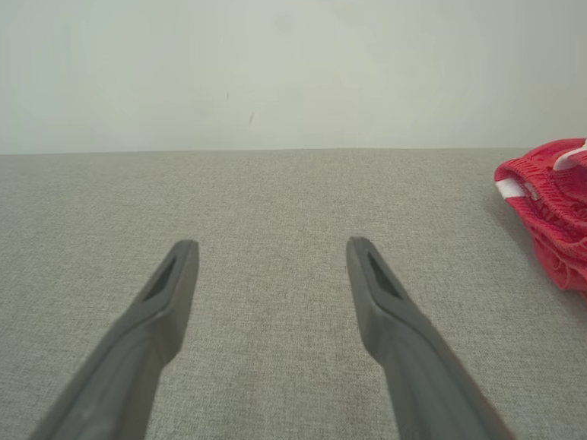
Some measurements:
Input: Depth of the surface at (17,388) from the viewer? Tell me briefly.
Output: Estimated at 18.5cm.
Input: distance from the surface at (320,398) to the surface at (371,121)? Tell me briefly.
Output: Looks like 47.7cm.
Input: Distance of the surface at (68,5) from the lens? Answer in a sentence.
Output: I'd estimate 54.2cm.
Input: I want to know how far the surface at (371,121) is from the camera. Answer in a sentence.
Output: The camera is 57.6cm from the surface at (371,121).
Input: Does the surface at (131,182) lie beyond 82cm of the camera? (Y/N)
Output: N.
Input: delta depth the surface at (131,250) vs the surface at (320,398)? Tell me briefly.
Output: 9.6cm behind.
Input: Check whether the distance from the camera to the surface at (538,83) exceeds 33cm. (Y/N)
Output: Y.
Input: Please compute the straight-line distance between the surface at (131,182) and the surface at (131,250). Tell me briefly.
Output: 12.3cm or so.
